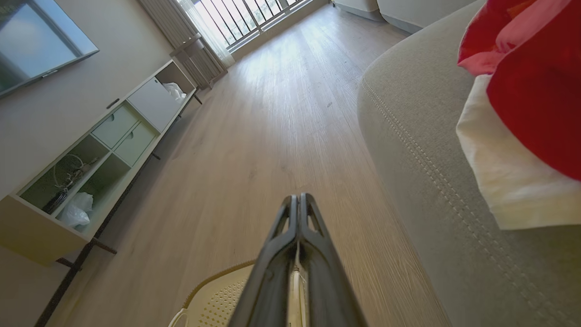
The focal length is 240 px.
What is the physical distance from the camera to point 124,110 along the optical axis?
5.572 feet

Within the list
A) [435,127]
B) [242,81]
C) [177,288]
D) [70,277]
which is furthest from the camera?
[242,81]

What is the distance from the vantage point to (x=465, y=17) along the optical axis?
1.145ft

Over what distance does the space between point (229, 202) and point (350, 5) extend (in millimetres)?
1817

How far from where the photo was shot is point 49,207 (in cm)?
119.8

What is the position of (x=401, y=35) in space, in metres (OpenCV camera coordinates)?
(0.617, -0.711, 1.332)

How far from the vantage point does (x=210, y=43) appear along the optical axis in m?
3.370

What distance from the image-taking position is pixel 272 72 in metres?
2.210

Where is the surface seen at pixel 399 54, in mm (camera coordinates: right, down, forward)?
(180, -179, 396)

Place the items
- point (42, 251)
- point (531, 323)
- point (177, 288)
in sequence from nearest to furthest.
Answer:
point (531, 323) → point (177, 288) → point (42, 251)

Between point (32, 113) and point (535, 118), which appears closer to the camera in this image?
point (535, 118)

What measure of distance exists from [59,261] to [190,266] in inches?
41.74

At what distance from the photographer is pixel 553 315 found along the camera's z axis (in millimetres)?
127

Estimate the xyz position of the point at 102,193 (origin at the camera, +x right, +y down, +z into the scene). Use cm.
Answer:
(-113.9, 18.1, 149.0)

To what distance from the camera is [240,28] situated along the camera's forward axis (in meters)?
3.666

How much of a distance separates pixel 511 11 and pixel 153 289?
1162 millimetres

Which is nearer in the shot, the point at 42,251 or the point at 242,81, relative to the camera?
the point at 42,251

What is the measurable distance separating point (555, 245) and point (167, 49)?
4026 millimetres

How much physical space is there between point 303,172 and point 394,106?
60.6 centimetres

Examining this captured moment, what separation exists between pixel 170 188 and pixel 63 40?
157.6cm

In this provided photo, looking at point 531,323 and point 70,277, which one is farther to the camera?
point 70,277

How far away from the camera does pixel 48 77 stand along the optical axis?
171.8 cm

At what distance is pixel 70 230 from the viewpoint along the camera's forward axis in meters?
1.113
